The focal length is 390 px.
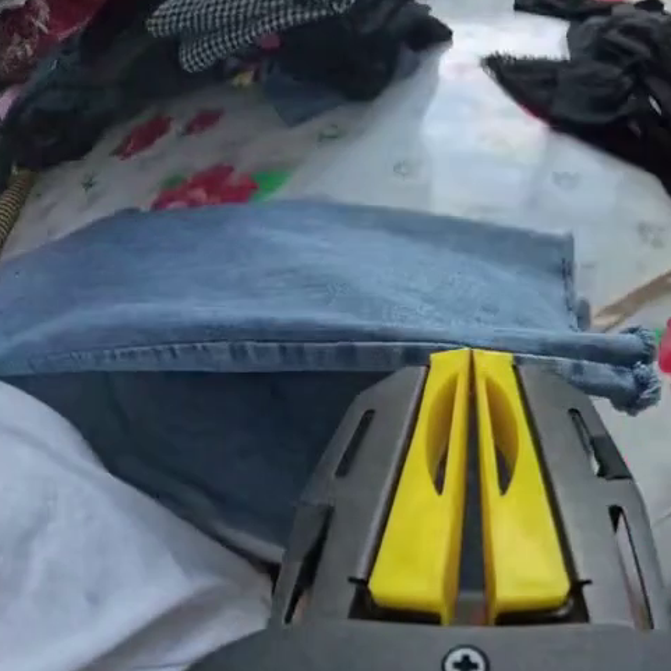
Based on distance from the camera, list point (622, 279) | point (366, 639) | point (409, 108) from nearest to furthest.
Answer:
1. point (366, 639)
2. point (622, 279)
3. point (409, 108)

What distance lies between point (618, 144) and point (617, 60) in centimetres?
19.3

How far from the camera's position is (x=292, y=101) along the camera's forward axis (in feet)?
2.13

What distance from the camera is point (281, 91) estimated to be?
0.66 m

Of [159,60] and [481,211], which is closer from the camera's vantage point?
[481,211]

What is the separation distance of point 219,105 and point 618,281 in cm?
83.9

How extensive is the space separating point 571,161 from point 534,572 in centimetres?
56.3

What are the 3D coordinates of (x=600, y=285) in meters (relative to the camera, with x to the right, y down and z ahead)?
(0.277, -0.059, 0.350)

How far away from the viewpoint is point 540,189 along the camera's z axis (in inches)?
17.09

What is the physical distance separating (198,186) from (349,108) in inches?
11.16

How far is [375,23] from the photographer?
53.8cm

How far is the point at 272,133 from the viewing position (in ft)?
2.12

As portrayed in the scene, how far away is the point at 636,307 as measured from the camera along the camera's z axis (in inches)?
12.80

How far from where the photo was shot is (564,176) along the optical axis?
43.5 cm

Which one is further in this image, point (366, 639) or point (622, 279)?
point (622, 279)

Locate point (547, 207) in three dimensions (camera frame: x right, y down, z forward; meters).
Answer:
(0.251, -0.164, 0.418)

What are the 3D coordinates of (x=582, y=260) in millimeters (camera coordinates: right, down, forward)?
(268, -89, 370)

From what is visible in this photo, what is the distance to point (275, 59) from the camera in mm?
606

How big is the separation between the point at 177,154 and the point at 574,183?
70.5 centimetres

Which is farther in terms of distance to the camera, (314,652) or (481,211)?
(481,211)

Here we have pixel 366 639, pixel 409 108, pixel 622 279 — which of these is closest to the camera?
pixel 366 639

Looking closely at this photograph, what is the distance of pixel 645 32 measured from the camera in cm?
41.9

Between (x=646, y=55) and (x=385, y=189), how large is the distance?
50.8cm
